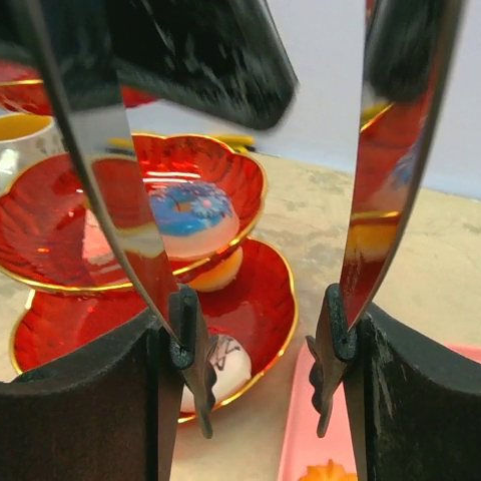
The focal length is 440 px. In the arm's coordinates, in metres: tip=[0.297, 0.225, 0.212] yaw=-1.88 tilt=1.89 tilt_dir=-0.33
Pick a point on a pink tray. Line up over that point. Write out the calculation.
Pink tray: at (308, 451)
Spot straight below the gripper: below the image
Offset right in the image: about 0.020 m
Offset up in the image: about 0.058 m
Image right, in the arm's axes = (cos(yaw), sin(yaw)) = (cos(-1.88), sin(-1.88)) = (-0.304, -0.953)
Image up, in the arm's axes = (-sin(yaw), cos(yaw)) = (0.953, -0.304)
Move = offset right * image right + offset up * image up = 0.020 * (-0.304, -0.953) + 0.058 * (0.953, -0.304) = (0.049, -0.037) m
Target = tip + move = (0.297, 0.225) + (0.049, -0.037) = (0.346, 0.188) m
Length of the move = sqrt(0.049^2 + (-0.037)^2) = 0.061 m
Lined up before moving (within 0.02 m)? 0.061 >= 0.02, so no
